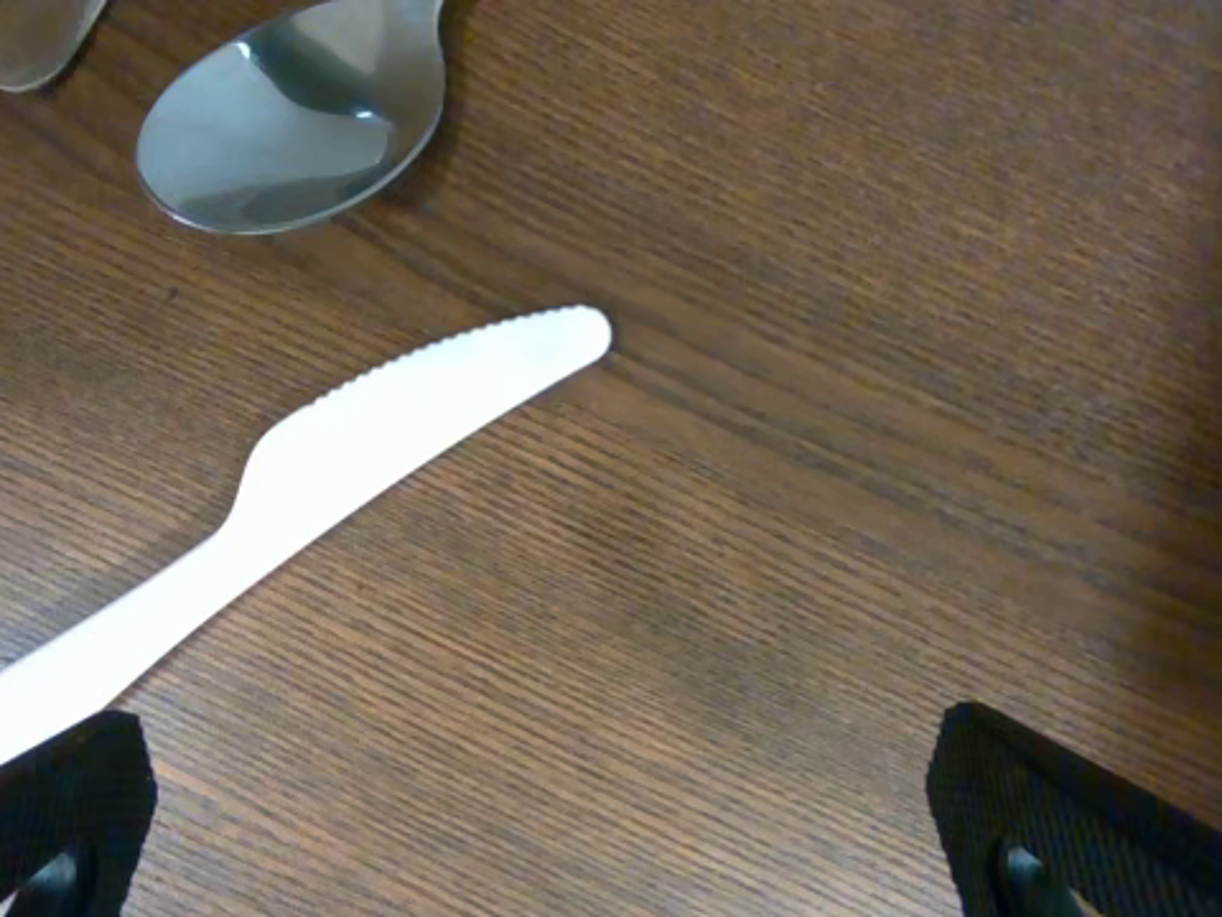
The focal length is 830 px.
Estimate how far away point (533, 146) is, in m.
0.166
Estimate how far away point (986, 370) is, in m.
0.162
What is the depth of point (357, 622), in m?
0.161
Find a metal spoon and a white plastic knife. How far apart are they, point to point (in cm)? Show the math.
Metal spoon: at (294, 123), depth ~ 15.0 cm
White plastic knife: at (378, 429), depth ~ 16.0 cm
Difference across the image ~ 5.7 cm
Depth difference = 16.0 - 15.0 = 1.0 cm
Straight-line distance = sqrt(difference across the image**2 + depth difference**2) = sqrt(5.7**2 + 1.0**2) = 5.8 cm
